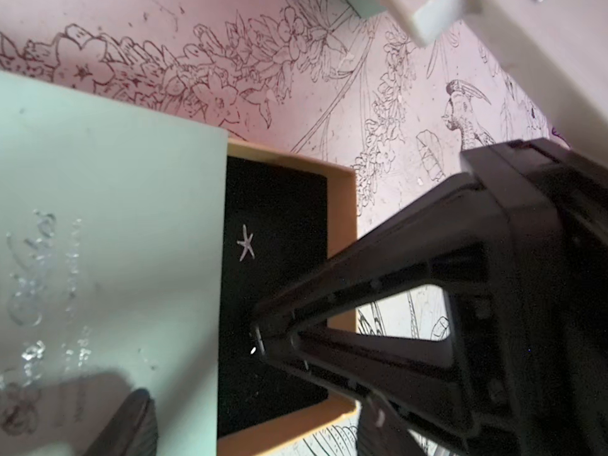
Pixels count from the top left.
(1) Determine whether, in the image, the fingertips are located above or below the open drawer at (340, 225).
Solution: below
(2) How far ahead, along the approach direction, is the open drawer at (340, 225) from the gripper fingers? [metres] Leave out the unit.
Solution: 0.083
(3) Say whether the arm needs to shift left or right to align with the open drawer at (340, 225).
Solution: right
